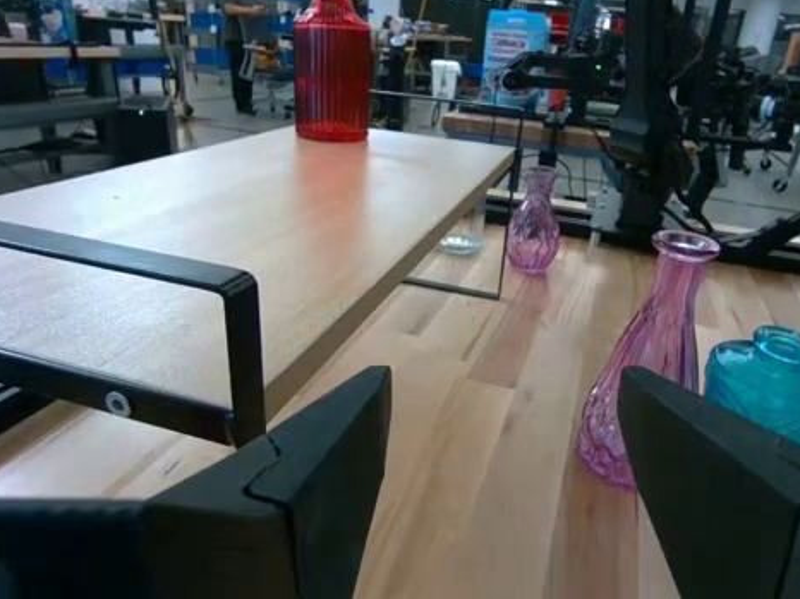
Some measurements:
[request] which way from the red vase at x=330, y=30 is the gripper in the image, left or right?
[reply] right
[request] Tell me if the pink vase at x=654, y=347 is on the right or left side of the gripper as shown in the photo.
[reply] right
[request] To reach the small blue vase at x=769, y=383, does the red vase at x=330, y=30 need to go left or right, judging by the image?
[reply] right
[request] Should the small blue vase at x=769, y=383 go down or up in the frame in order to reach the red vase at x=330, y=30?
[reply] up
[request] If someone slid the pink vase at x=654, y=347 over to the red vase at x=330, y=30, would it travel up or down in the frame?
[reply] up
